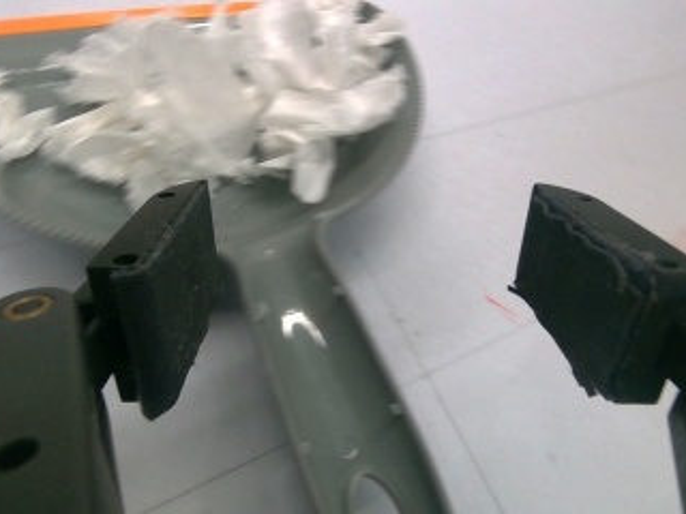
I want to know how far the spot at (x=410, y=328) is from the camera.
around 0.162 metres
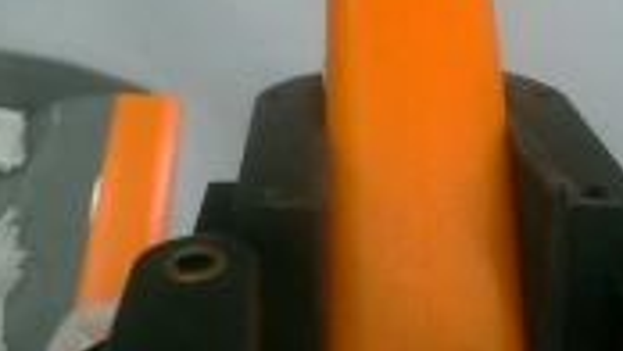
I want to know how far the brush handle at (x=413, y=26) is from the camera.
around 0.095 metres
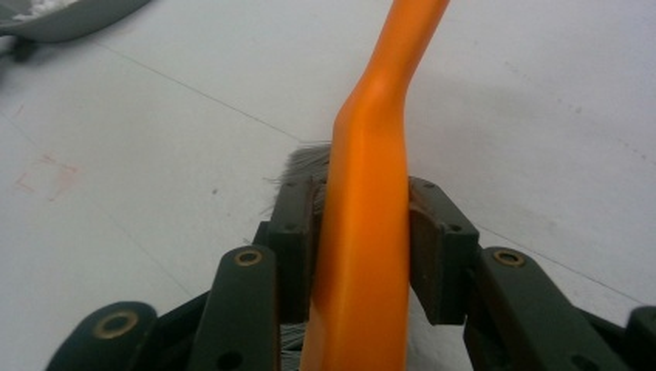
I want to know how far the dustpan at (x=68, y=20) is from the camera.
around 0.289 metres
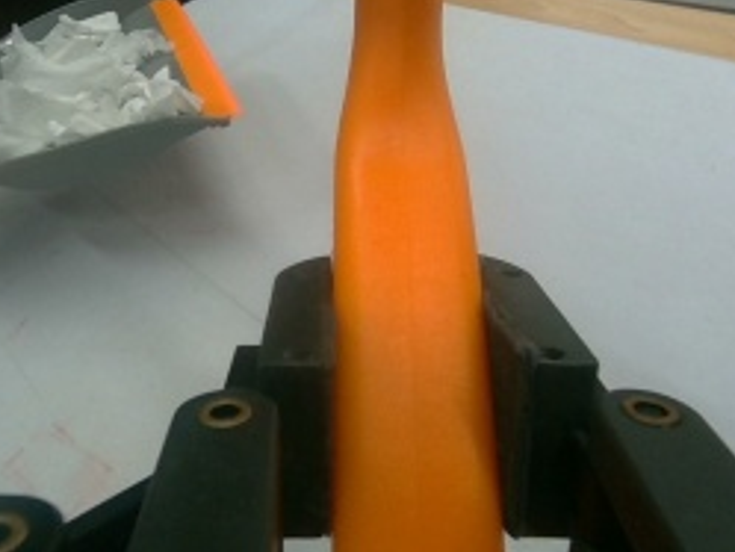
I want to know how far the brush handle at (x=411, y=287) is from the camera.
around 0.091 metres
